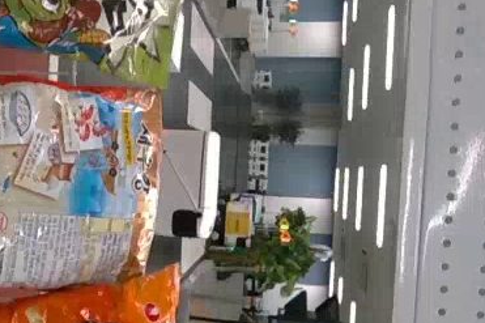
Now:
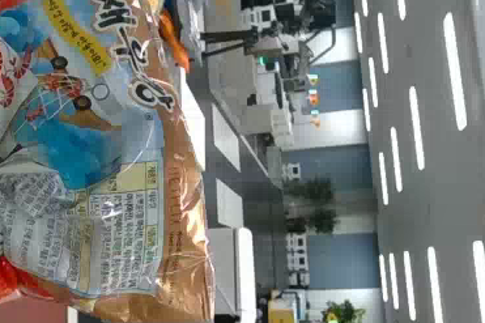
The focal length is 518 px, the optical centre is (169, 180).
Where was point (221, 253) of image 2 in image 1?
[189, 153]
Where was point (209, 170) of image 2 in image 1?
[183, 71]
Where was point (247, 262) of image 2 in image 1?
[214, 164]
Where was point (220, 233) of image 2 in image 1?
[190, 135]
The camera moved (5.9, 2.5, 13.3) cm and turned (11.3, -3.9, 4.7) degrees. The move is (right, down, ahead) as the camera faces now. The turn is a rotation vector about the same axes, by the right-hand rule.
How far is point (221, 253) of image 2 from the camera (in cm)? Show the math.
Same point in image 1: (189, 153)
Lens distortion: small
Corrected for the turn = (189, 153) rotated by (-11.3, 3.9, -4.7) degrees = (227, 253)
Parallax in x = 227 - 221 = 6 px, too small to triangulate
Estimated depth ≈ 320.9 cm
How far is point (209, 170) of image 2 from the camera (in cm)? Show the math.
Same point in image 1: (183, 71)
Lens distortion: small
Corrected for the turn = (183, 71) rotated by (-11.3, 3.9, -4.7) degrees = (213, 172)
Parallax in x = 213 - 209 = 4 px, too small to triangulate
Estimated depth ≈ 530.3 cm
